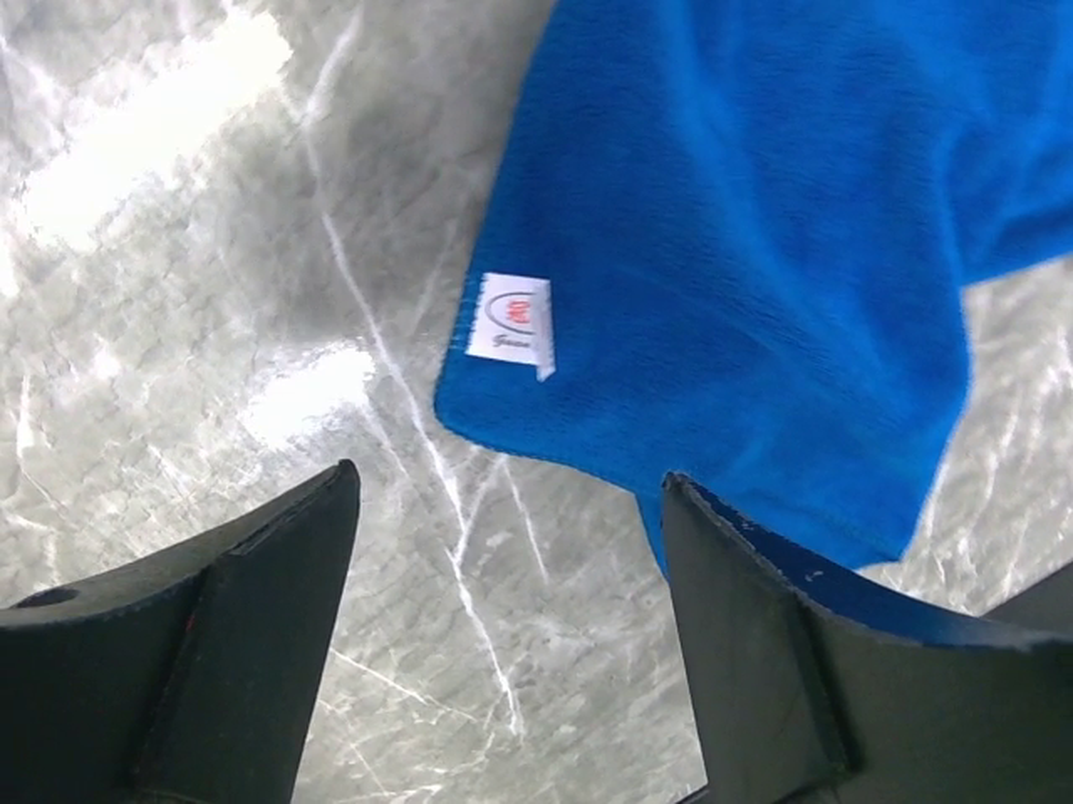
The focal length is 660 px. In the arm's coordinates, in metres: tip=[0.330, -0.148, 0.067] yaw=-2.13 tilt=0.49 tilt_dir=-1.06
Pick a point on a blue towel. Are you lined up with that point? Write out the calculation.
Blue towel: pixel (755, 193)
Spot straight below the gripper: (469, 384)
Gap right in the picture ~ 0.082 m
Gap up in the picture ~ 0.055 m
Picture right, in the arm's axes = (cos(yaw), sin(yaw)) = (cos(-2.13), sin(-2.13)) = (-0.531, -0.848)
Picture up, in the arm's axes = (-sin(yaw), cos(yaw)) = (0.848, -0.531)
Move = gap right * picture right + gap up * picture up = 0.082 * (-0.531, -0.848) + 0.055 * (0.848, -0.531) = (0.003, -0.099) m
Goal = tip + move = (0.330, -0.148) + (0.003, -0.099) = (0.333, -0.247) m
Distance to move = sqrt(0.003**2 + (-0.099)**2) = 0.099 m
Lined up (within 0.02 m)? 0.099 >= 0.02, so no
